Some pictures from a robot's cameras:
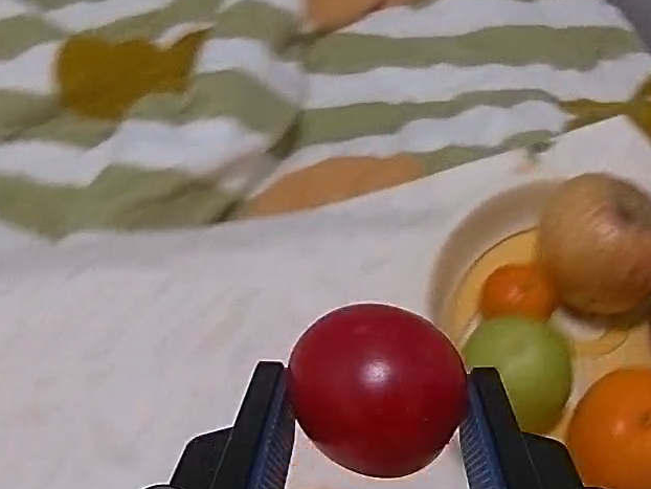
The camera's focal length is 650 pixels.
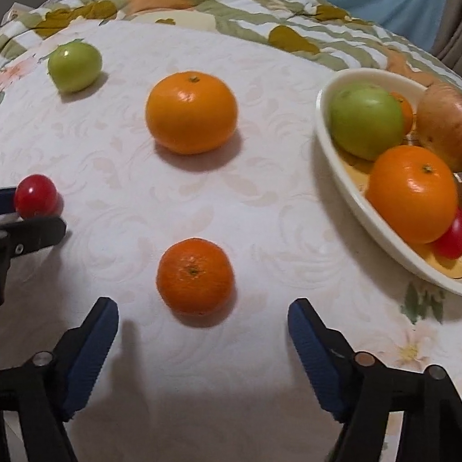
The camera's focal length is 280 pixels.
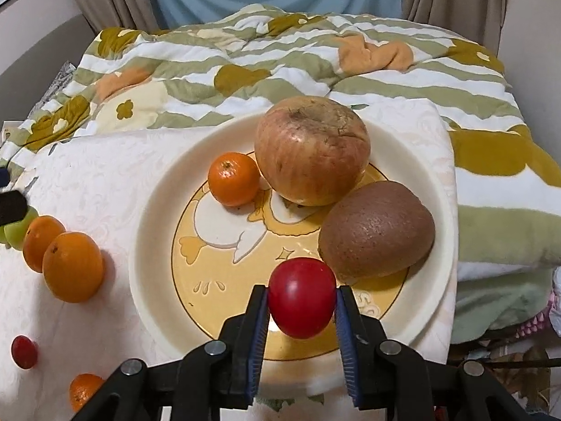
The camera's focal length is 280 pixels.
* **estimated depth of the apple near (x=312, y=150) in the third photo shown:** 13.9 centimeters.
